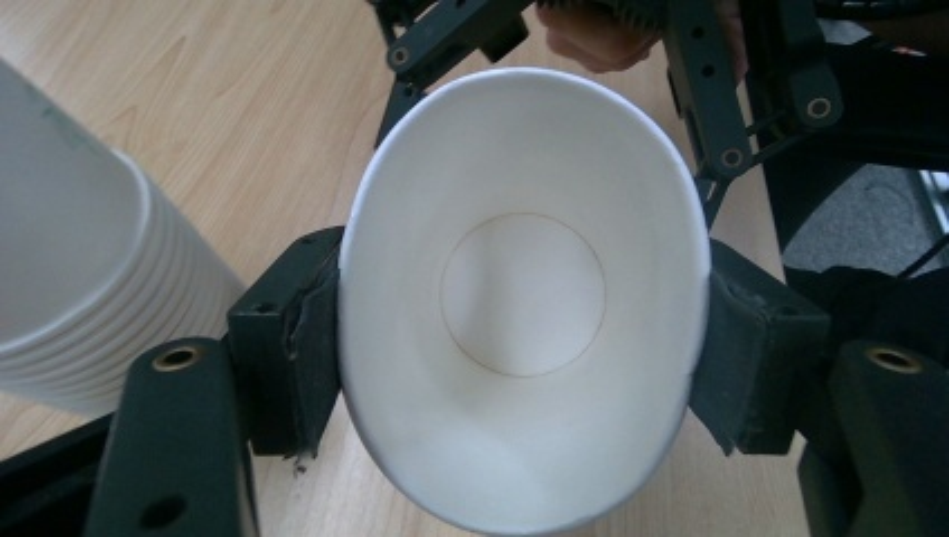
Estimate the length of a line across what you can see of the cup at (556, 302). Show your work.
Physical size ≈ 6.7 cm
Endpoints: (341, 302), (706, 302)
Apparent size = 706 − 341 = 365 px
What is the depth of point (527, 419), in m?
0.106
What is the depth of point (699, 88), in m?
0.127
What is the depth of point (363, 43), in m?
0.333
